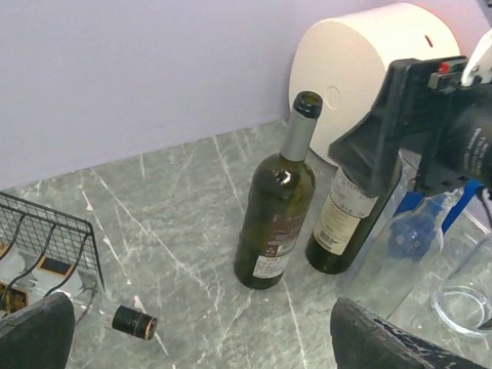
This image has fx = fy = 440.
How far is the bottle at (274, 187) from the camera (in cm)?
50.4
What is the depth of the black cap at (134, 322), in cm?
49.9
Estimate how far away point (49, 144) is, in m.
0.69
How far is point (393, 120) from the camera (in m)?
0.30
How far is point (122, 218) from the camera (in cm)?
69.6
